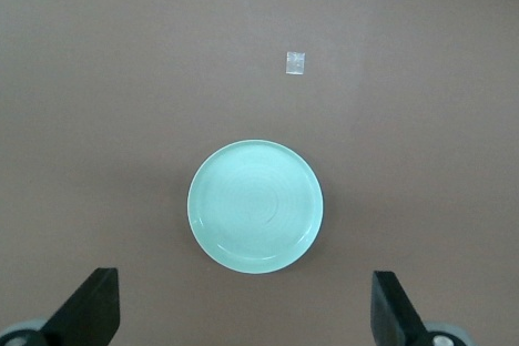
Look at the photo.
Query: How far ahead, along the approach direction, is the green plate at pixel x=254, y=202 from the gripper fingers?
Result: The fingertips would draw level with the green plate at pixel x=254, y=202 after a forward move of 43 centimeters.
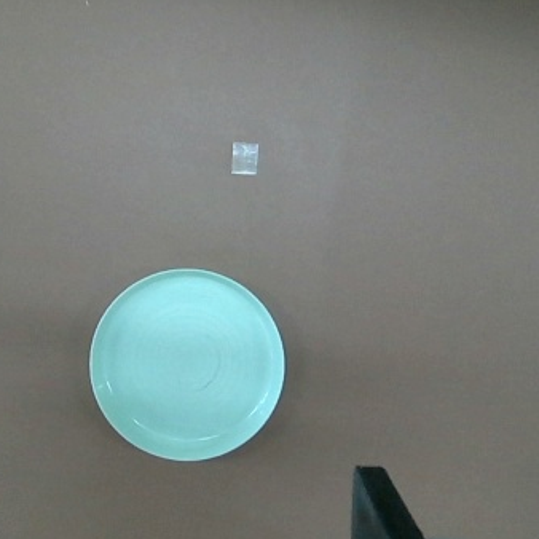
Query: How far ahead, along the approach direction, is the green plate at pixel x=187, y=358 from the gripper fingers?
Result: The fingertips would draw level with the green plate at pixel x=187, y=358 after a forward move of 43 centimeters.
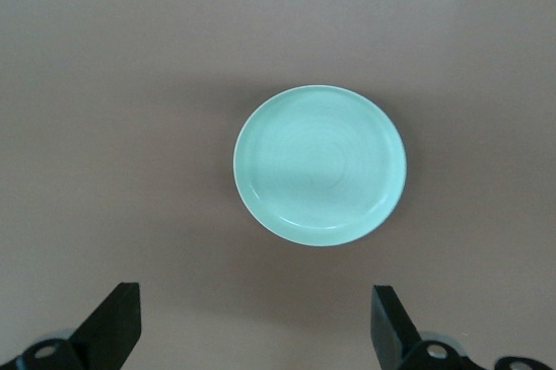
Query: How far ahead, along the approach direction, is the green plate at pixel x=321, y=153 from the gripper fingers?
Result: The fingertips would draw level with the green plate at pixel x=321, y=153 after a forward move of 27 centimeters.
